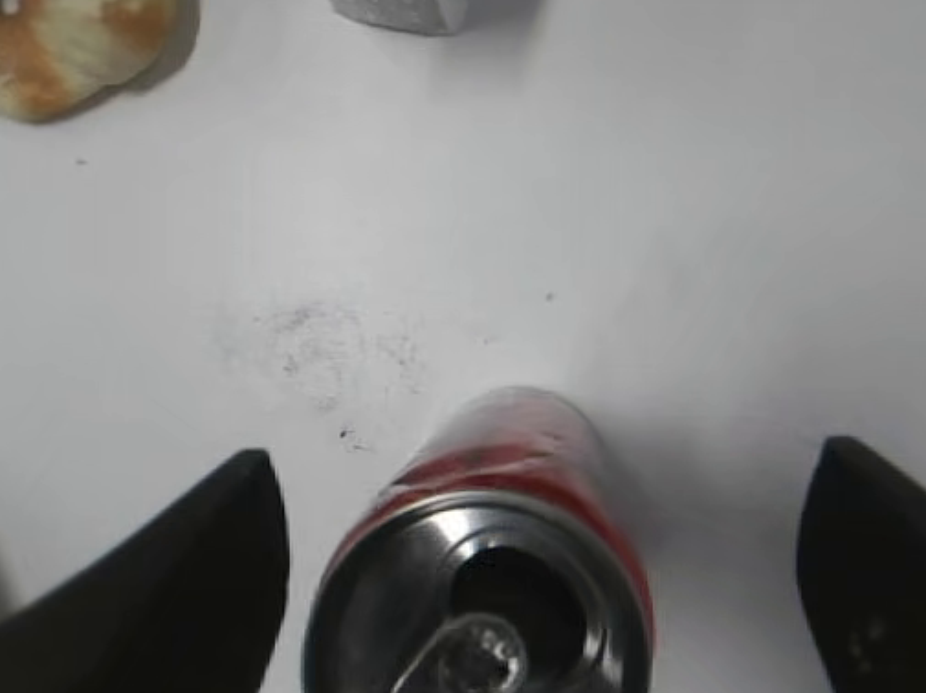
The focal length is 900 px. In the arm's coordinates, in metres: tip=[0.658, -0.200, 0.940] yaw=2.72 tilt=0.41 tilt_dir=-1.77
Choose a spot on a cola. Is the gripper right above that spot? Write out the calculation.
Cola: at (477, 618)
Spot straight below the gripper: (557, 493)
Gap right in the image ≈ -0.012 m
Gap up in the image ≈ -0.017 m
Image right, in the arm's axes = (cos(yaw), sin(yaw)) = (cos(2.72), sin(2.72)) = (-0.912, 0.409)
Image up, in the arm's axes = (-sin(yaw), cos(yaw)) = (-0.409, -0.912)
Move = gap right × image right + gap up × image up = -0.012 × (-0.912, 0.409) + (-0.017) × (-0.409, -0.912) = (0.018, 0.011) m
Target = tip + move = (0.658, -0.200) + (0.018, 0.011) = (0.676, -0.189) m
Distance to move = √(0.018² + 0.011²) = 0.021 m
Lined up (within 0.02 m)? 0.021 ≥ 0.02, so no
